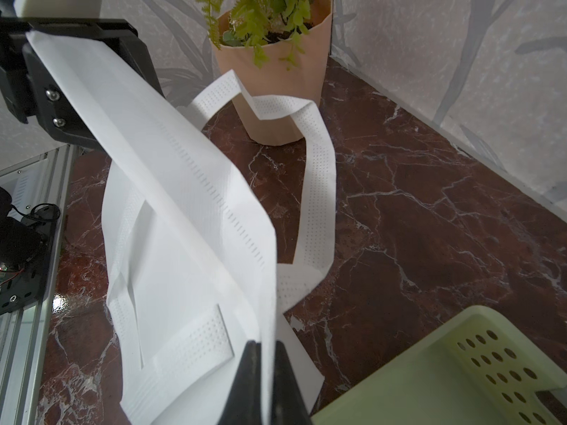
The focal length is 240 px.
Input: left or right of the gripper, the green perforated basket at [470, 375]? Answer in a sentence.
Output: To grasp the green perforated basket at [470, 375], the jaws have to slide right.
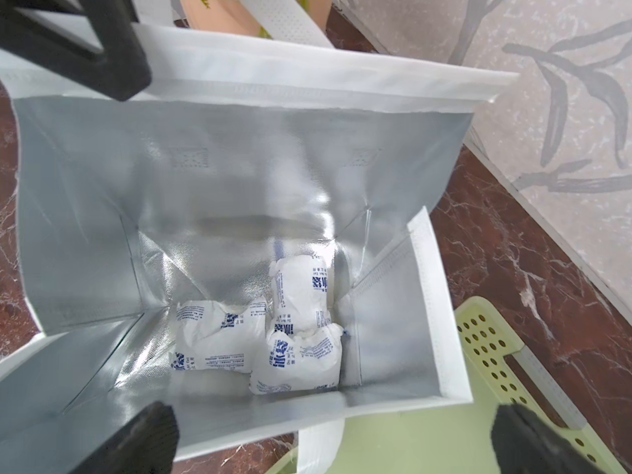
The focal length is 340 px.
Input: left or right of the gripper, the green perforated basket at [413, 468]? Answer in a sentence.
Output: To grasp the green perforated basket at [413, 468], the jaws have to slide right.
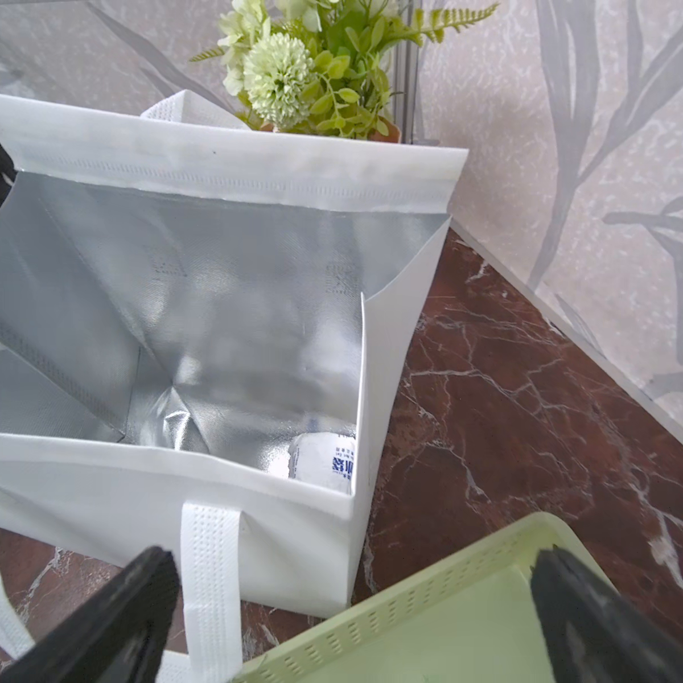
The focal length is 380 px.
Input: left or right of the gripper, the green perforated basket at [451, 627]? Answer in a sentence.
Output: To grasp the green perforated basket at [451, 627], the jaws have to slide right.
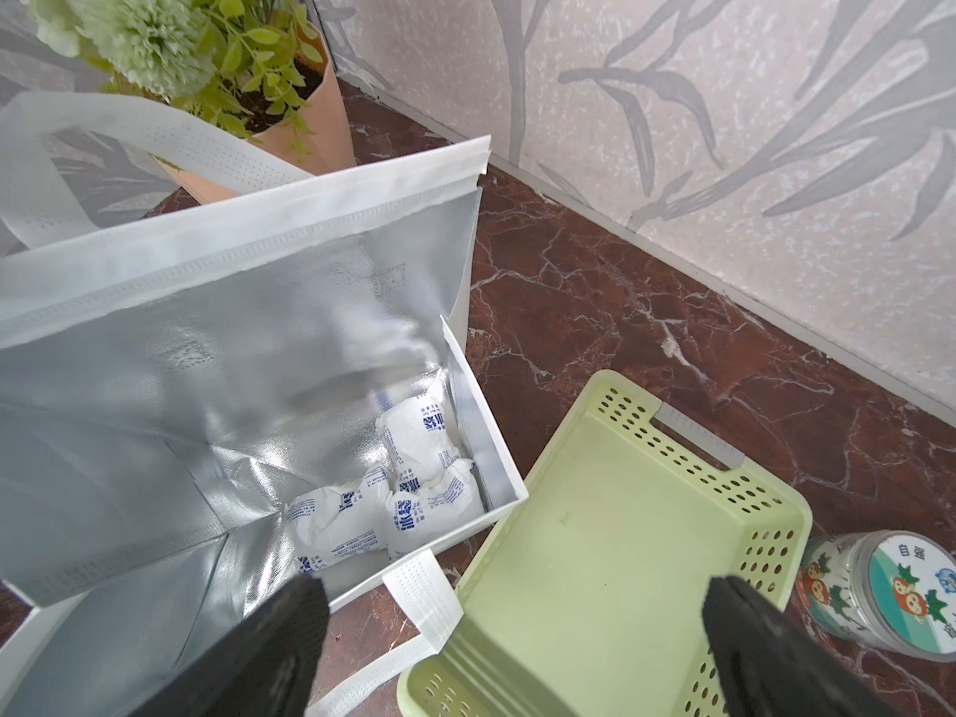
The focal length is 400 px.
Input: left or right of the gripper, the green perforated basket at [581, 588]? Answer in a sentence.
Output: To grasp the green perforated basket at [581, 588], the jaws have to slide right.
